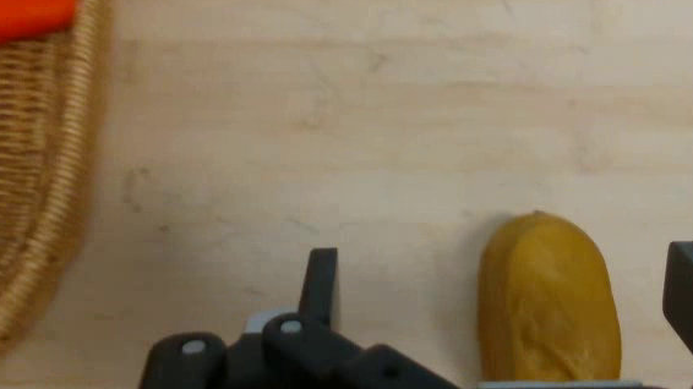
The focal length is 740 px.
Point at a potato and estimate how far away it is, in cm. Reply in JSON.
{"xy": [550, 301], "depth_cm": 28.3}
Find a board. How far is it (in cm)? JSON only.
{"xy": [415, 72], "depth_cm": 37.0}
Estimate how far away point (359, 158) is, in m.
0.36
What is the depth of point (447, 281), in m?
0.34
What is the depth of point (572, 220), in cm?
34.9
